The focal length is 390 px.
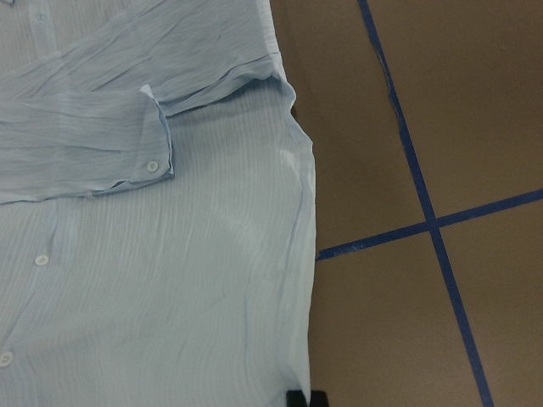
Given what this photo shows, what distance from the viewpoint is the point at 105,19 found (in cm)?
46.1

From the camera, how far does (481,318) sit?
388 mm

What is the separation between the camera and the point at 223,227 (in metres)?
0.400

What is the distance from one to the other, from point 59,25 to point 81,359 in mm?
382

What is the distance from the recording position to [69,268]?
0.410 m

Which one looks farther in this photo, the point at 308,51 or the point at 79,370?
the point at 308,51

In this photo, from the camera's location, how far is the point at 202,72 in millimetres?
438

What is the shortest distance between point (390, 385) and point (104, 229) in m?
0.336

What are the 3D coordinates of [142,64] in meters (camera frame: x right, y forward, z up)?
(-0.150, 0.452, 0.159)

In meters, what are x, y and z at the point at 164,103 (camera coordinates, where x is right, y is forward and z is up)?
(-0.122, 0.441, 0.111)

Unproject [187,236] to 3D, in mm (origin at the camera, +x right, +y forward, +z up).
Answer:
(-87, 402, -35)

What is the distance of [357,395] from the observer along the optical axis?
0.398 meters

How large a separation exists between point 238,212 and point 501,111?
289mm

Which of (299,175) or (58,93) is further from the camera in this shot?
(58,93)

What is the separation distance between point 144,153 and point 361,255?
25.8cm

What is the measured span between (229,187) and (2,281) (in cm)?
25.9

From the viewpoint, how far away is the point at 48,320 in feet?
1.293

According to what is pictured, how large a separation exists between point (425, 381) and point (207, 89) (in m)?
0.381

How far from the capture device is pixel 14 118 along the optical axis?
0.466 metres

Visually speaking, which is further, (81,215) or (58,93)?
(58,93)

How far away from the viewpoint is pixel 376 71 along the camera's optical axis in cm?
42.0

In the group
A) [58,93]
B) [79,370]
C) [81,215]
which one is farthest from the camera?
[58,93]

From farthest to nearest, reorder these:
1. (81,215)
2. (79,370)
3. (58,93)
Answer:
(58,93), (81,215), (79,370)
